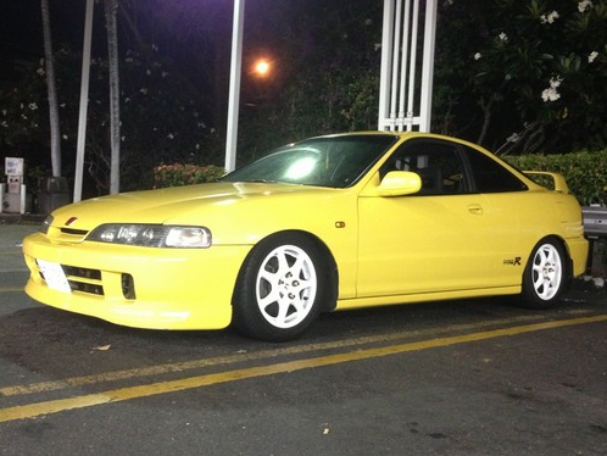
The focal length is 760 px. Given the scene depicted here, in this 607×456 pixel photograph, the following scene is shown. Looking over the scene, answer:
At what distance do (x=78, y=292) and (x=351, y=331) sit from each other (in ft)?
6.15

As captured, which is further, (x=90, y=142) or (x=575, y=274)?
(x=90, y=142)

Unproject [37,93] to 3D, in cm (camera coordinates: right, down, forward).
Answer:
(-724, -366, 2055)

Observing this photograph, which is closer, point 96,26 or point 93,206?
point 93,206

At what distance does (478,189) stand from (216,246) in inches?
97.4

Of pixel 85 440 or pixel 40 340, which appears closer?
pixel 85 440

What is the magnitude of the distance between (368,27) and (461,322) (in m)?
9.75

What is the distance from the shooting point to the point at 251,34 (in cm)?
1786

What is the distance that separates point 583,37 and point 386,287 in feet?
24.7

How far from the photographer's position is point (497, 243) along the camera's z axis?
596 cm

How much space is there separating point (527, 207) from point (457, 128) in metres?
7.88

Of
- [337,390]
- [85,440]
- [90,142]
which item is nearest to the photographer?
[85,440]

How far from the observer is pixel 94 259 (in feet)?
14.7

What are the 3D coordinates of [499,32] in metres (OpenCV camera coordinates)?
(3.04, -3.04, 11.98)

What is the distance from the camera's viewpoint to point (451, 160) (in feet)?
20.0

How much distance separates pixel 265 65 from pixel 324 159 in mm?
11515

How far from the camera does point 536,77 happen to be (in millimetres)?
11322

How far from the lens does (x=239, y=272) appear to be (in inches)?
180

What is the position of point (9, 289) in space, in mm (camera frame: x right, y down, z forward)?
(-2517, 526, 6439)

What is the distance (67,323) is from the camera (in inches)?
198

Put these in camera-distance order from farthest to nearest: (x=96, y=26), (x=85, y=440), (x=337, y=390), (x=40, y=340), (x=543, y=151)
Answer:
(x=96, y=26) → (x=543, y=151) → (x=40, y=340) → (x=337, y=390) → (x=85, y=440)

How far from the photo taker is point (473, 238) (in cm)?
579

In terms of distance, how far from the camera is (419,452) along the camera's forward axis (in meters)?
3.11
